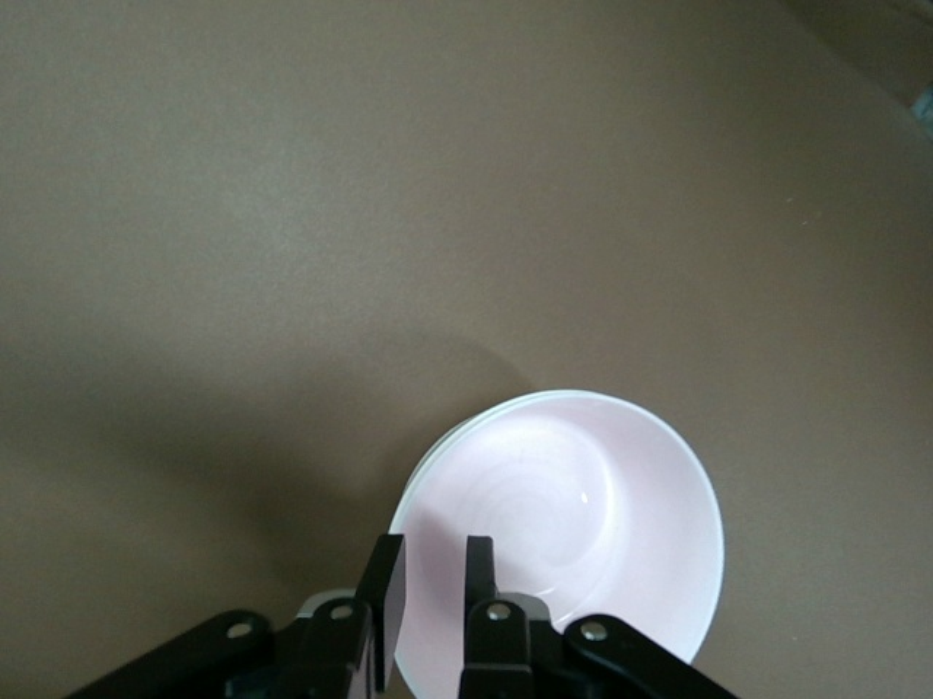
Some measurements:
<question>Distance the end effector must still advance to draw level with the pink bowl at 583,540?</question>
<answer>4.6 centimetres.</answer>
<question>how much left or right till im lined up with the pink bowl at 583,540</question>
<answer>Right by 5.2 centimetres.</answer>
